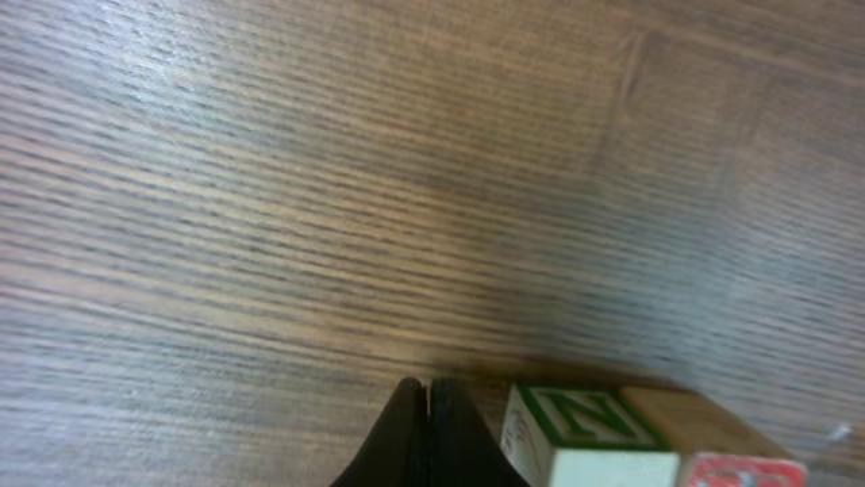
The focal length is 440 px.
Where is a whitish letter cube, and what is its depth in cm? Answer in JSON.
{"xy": [577, 440], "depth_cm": 9.5}
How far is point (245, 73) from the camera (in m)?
0.098
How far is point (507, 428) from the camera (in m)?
0.117
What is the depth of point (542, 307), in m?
0.116
